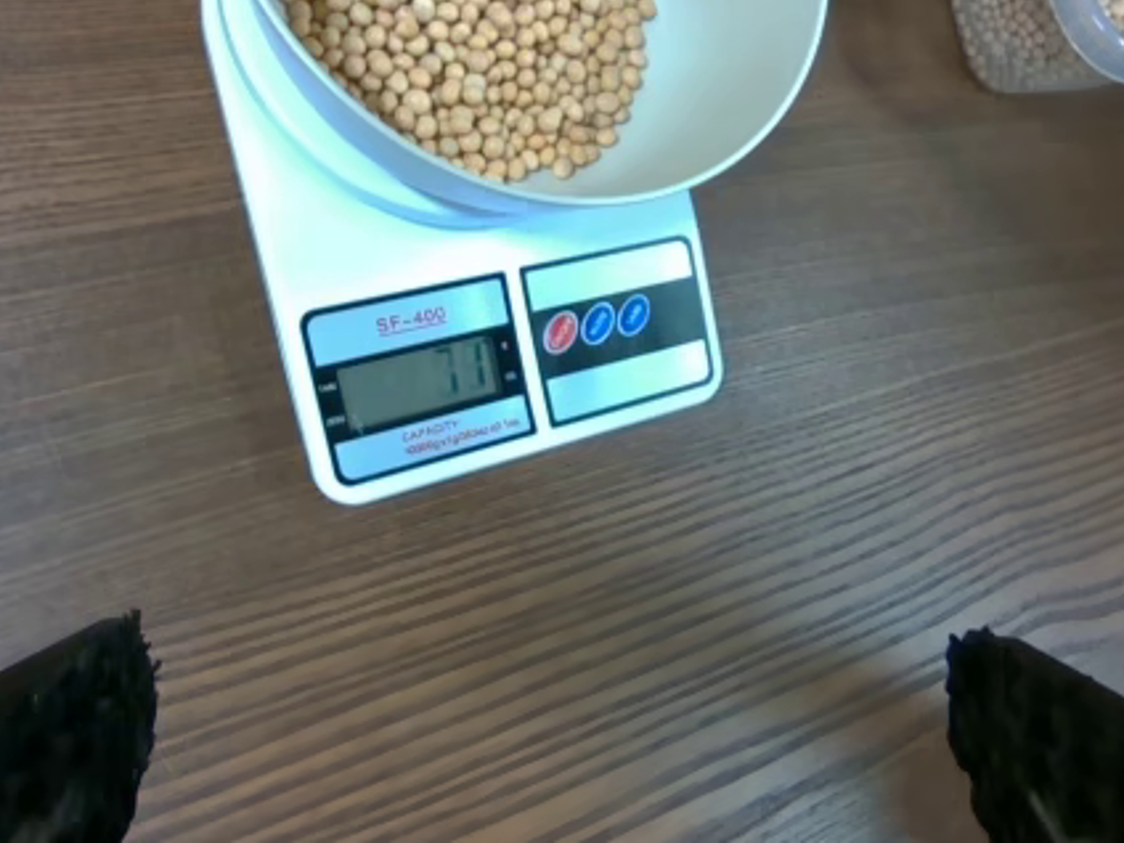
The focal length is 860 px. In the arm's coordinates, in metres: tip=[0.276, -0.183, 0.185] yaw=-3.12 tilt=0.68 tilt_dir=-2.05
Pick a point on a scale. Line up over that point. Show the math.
Scale: at (497, 335)
Going straight down, the gripper lands at: (347, 544)
Offset right in the picture: about 0.044 m
Offset up in the picture: about 0.069 m
Picture right, in the arm's axes = (cos(yaw), sin(yaw)) = (cos(-3.12), sin(-3.12)) = (-1.000, -0.022)
Picture up, in the arm's axes = (-sin(yaw), cos(yaw)) = (0.022, -1.000)
Move = offset right * picture right + offset up * picture up = 0.044 * (-1.000, -0.022) + 0.069 * (0.022, -1.000) = (-0.042, -0.070) m
New position = tip + move = (0.276, -0.183) + (-0.042, -0.070) = (0.234, -0.253) m
Distance to move = sqrt((-0.042)^2 + (-0.070)^2) = 0.082 m
Lined up to begin with (within 0.02 m)? 0.082 >= 0.02, so no
